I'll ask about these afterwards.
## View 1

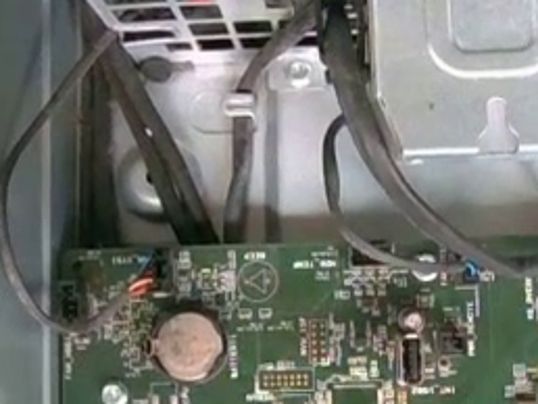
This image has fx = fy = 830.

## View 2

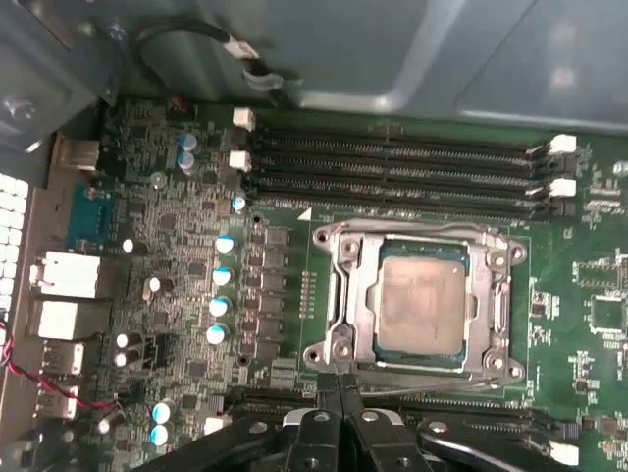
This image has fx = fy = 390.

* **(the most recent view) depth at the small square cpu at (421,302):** 6.9 in.
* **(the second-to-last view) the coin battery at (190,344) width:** 0.8 in.
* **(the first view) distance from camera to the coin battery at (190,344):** 9.6 in.
